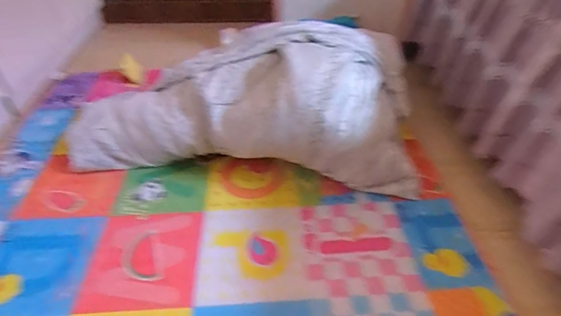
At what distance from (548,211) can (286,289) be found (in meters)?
0.506

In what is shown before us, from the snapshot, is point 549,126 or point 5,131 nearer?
point 549,126

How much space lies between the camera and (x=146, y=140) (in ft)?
2.826

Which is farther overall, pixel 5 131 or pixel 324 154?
pixel 5 131

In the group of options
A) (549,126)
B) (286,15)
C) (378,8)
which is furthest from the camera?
(378,8)

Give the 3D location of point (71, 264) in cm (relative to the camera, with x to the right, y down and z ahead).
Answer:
(-41.5, 21.2, 70.1)

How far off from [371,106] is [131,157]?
0.594 m

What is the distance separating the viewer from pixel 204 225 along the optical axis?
768 mm

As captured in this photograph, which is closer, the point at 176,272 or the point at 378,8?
the point at 176,272

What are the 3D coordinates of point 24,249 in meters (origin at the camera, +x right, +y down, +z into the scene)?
(-0.523, 0.186, 0.720)

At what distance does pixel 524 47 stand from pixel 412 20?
1.643ft

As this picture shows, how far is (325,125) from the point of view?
70.0 cm

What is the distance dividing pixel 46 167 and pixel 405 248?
0.880m

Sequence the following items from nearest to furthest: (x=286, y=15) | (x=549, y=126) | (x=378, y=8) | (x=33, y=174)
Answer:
(x=549, y=126)
(x=33, y=174)
(x=286, y=15)
(x=378, y=8)

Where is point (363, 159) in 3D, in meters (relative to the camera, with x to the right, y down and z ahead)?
(0.178, 0.002, 0.759)

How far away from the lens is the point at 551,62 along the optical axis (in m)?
0.665

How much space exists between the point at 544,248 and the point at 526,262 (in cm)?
4.8

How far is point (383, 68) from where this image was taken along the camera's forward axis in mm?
828

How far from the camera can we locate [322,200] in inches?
33.07

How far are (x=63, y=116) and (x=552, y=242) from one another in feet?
4.148

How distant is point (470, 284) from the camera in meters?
0.664

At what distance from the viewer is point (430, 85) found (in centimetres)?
110.1

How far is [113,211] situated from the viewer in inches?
31.64
